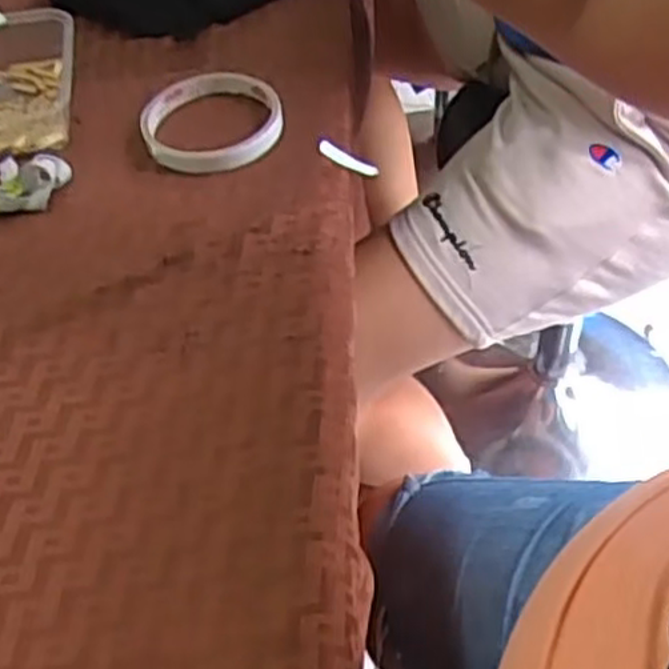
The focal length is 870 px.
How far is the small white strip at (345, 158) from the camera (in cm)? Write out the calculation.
Edge pixels: (318, 143), (377, 176)
Real size ~ 4.1 cm
Apparent size = sqrt((377 - 318)**2 + (176 - 143)**2) = 68 px
Depth = focal length * real size / apparent size = 870 * 4.1 / 68 = 52.5 cm
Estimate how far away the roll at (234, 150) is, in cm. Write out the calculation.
Edge pixels: (139, 124), (284, 124)
Real size ~ 9.0 cm
Apparent size = 284 - 139 = 145 px
Depth = focal length * real size / apparent size = 870 * 9.0 / 145 = 54.0 cm
